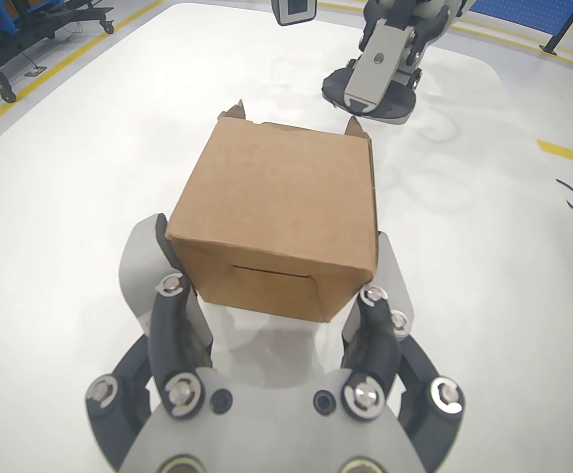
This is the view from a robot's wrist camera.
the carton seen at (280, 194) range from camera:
10 centimetres.
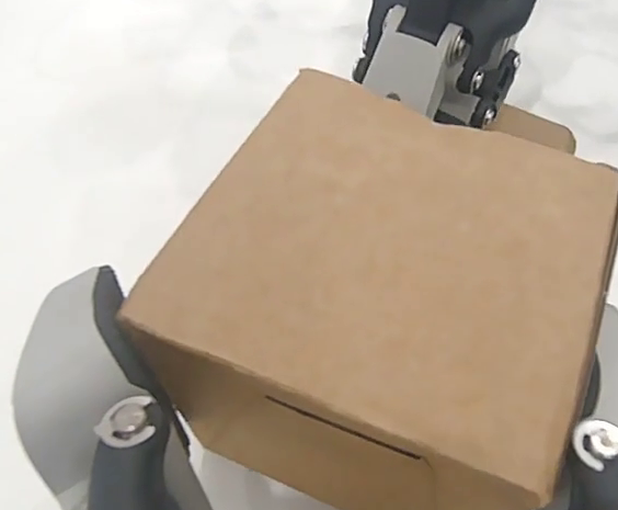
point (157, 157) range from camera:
23 centimetres.
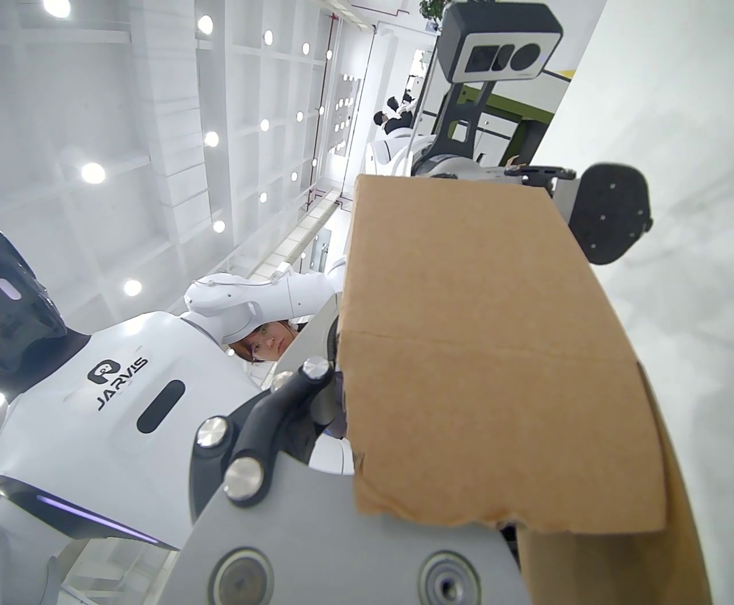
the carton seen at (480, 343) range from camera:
7 centimetres.
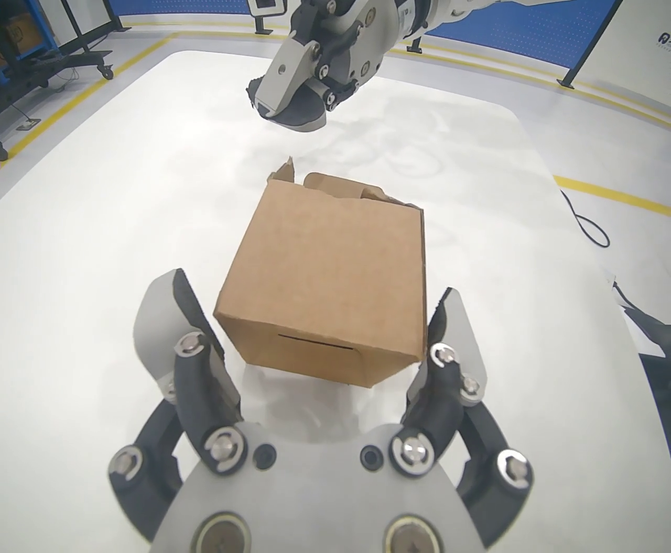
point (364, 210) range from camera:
12 centimetres.
